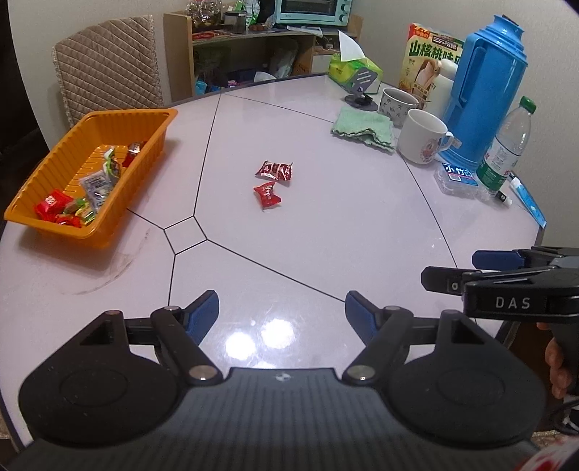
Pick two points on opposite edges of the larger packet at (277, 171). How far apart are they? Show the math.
True size ≈ 5.0 cm
Edge pixels: (259, 169), (291, 173)
Size in pixels = √((291 - 259)² + (173 - 169)²) = 32 px
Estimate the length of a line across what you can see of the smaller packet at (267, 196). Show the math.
True size ≈ 3.6 cm
Edge pixels: (263, 183), (272, 207)
Size in pixels = √((272 - 263)² + (207 - 183)²) = 26 px
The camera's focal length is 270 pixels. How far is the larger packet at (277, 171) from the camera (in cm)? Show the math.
Distance from the camera = focal length · true size / size in pixels = 270 · 5.0 / 32 = 42.2 cm
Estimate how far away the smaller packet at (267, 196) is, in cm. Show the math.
Distance from the camera = focal length · true size / size in pixels = 270 · 3.6 / 26 = 37.4 cm
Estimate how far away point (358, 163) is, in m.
0.447
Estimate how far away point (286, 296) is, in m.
0.289
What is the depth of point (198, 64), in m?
1.133
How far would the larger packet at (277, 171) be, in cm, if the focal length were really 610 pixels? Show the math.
Distance from the camera = focal length · true size / size in pixels = 610 · 5.0 / 32 = 95.3 cm
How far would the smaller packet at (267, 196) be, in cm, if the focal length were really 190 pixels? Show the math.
Distance from the camera = focal length · true size / size in pixels = 190 · 3.6 / 26 = 26.3 cm
